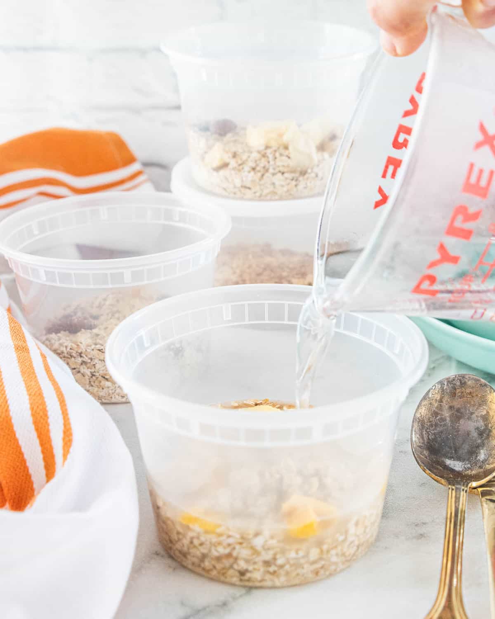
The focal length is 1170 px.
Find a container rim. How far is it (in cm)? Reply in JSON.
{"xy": [258, 417], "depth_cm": 41.1}
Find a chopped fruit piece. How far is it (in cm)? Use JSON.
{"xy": [306, 516], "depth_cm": 42.5}
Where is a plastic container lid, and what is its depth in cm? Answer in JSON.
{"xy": [233, 204], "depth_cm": 60.5}
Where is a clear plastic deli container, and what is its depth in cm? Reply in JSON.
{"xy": [255, 433], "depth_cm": 41.8}
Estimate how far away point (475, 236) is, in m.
0.396
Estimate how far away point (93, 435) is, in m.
0.459
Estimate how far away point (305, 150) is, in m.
0.593
